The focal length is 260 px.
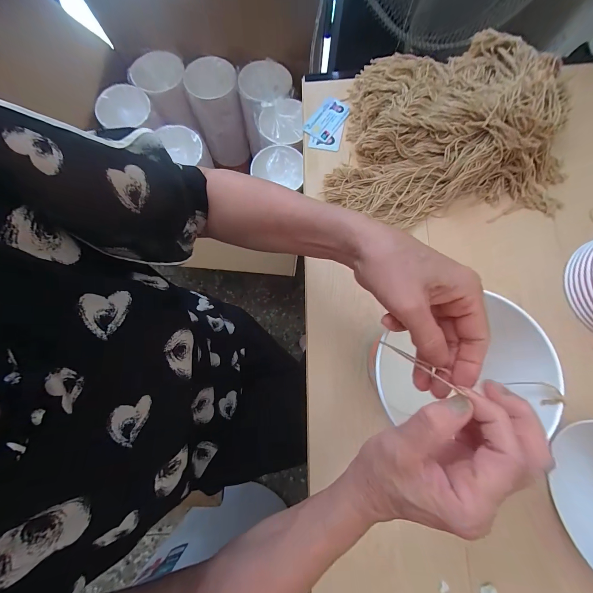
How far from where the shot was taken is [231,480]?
461mm

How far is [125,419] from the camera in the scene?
22.1 cm

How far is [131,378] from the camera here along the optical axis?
1.031ft

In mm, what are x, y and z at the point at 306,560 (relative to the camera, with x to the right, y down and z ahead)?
(8, 214, 209)

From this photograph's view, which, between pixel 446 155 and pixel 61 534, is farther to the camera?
pixel 446 155

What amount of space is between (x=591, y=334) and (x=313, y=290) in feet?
1.321

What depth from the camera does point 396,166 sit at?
0.420m

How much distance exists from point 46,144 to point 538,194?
0.608 meters

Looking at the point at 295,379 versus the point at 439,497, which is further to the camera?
the point at 295,379

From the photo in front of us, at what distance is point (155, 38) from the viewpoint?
2.967 ft

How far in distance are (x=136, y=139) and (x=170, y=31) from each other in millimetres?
994

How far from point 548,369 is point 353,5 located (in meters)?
0.957

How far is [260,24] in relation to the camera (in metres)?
0.772

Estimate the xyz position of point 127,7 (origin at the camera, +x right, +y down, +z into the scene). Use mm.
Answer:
(-548, -934, 834)

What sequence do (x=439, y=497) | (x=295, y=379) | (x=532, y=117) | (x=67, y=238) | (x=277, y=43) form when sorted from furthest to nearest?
(x=277, y=43)
(x=295, y=379)
(x=532, y=117)
(x=67, y=238)
(x=439, y=497)

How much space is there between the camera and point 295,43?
2.748 ft

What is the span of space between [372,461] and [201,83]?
1.086 meters

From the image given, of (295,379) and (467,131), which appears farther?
(295,379)

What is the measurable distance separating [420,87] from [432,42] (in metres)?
0.380

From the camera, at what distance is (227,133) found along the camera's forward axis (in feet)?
3.341

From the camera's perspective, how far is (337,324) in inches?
15.87

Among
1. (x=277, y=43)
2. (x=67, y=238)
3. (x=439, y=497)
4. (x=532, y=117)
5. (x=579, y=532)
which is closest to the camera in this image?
(x=439, y=497)

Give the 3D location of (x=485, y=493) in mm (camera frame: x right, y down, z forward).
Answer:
(111, 116, 152)
